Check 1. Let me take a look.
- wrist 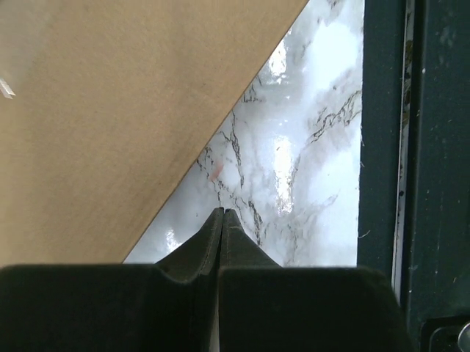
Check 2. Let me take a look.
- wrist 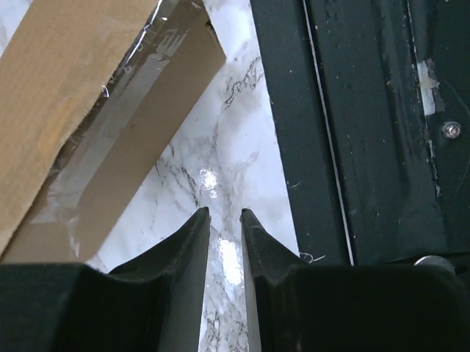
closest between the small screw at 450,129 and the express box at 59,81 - the express box
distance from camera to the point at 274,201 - 8.3 inches
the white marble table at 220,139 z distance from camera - 8.2 inches
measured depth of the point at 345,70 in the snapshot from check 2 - 7.8 inches
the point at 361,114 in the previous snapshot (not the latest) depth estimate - 7.0 inches
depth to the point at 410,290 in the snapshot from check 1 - 8.0 inches
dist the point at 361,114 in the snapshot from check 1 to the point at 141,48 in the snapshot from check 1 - 5.2 inches
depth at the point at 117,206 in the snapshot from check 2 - 7.8 inches
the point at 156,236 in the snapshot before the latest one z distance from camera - 7.0 inches
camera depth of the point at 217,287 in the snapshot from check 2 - 8.6 inches
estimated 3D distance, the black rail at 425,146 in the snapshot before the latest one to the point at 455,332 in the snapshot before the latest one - 5.4 inches
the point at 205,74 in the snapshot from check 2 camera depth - 7.1 inches
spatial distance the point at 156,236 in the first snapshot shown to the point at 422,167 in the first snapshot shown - 7.0 inches
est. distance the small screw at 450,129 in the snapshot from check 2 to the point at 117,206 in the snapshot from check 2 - 9.1 inches
